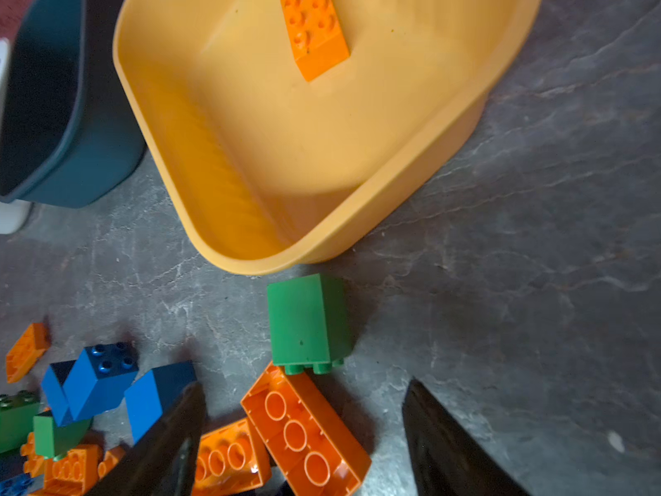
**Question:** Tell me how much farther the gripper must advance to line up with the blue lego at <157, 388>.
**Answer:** Estimated 5.6 cm.

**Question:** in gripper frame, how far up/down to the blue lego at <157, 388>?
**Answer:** It's 6.8 cm down.

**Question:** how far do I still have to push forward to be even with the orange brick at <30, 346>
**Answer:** 16.2 cm ahead.

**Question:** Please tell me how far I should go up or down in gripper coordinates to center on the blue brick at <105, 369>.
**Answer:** Go 8.8 cm down.

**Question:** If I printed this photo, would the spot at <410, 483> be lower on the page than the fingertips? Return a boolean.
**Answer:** True.

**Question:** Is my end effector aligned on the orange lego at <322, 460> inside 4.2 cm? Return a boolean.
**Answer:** False

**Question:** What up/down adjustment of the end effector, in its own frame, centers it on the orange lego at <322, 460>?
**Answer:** It's 5.8 cm down.

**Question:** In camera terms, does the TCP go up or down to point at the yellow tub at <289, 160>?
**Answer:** Go up.

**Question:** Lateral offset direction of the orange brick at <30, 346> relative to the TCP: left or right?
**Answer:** The answer is left.

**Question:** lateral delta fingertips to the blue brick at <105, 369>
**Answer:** Estimate: 14.5 cm to the left.

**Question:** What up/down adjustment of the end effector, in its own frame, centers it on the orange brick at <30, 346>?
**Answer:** The gripper should go 14.4 cm down.

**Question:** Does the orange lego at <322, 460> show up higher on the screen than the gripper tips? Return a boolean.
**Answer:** False.

